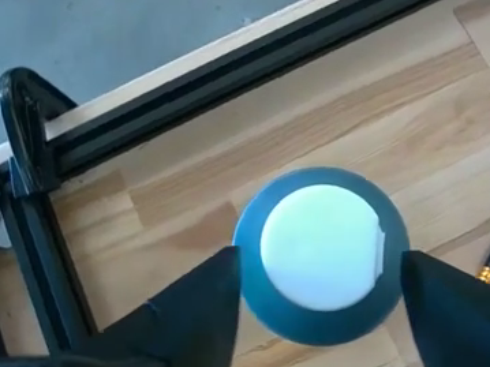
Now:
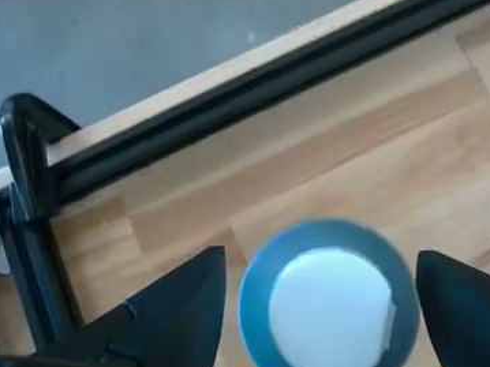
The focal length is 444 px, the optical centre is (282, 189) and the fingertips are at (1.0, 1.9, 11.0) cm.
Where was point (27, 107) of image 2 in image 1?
[25, 81]
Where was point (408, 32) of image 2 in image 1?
[407, 4]
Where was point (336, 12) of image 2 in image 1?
out of view
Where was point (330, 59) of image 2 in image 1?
[328, 32]
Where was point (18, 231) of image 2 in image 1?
[18, 205]
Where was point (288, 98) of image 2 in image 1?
[285, 73]
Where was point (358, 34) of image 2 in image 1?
[356, 7]
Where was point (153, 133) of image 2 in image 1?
[151, 107]
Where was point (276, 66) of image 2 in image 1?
[273, 38]
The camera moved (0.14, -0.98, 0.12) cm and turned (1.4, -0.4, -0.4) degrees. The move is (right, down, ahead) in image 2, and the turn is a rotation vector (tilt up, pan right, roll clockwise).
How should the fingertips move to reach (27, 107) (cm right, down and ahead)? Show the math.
Match in image 1: (25, 81)
Lens distortion: small
Without the rotation = (25, 81) rotated by (-1.4, 0.4, 0.4) degrees = (31, 91)
Parallax in y = 91 - 107 = -16 px
Pixels from centre = 91 - 189 = -98 px
Depth = (focal length · move down - pixels from centre · move ahead) / parallax = (444 · (-0.98) - (-98) · 0.12) / (-16) = (-435.12 - (-11.76)) / (-16) = -423.36 / (-16) = 26.5 cm
Right of the camera ≈ -15.4 cm
Down from the camera ≈ -5.0 cm
Offset = (right, down, depth) - fingertips = (-15.4, -5.0, 26.5) - (1.0, 1.9, 11.0) = (-16.4, -6.9, 15.5) cm
Between the fingers? no
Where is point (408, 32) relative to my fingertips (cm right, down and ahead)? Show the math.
Match in image 1: (407, 4)
Lens distortion: small
Without the rotation = (407, 4) rotated by (-1.4, 0.4, 0.4) degrees = (410, 17)
Parallax in y = 17 - 32 = -15 px
Pixels from centre = 17 - 189 = -172 px
Depth = (focal length · move down - pixels from centre · move ahead) / parallax = (444 · (-0.98) - (-172) · 0.12) / (-15) = (-435.12 - (-20.64)) / (-15) = -414.48 / (-15) = 27.6 cm
Right of the camera ≈ 7.9 cm
Down from the camera ≈ -9.9 cm
Offset = (right, down, depth) - fingertips = (7.9, -9.9, 27.6) - (1.0, 1.9, 11.0) = (6.9, -11.8, 16.6) cm
Between the fingers? no
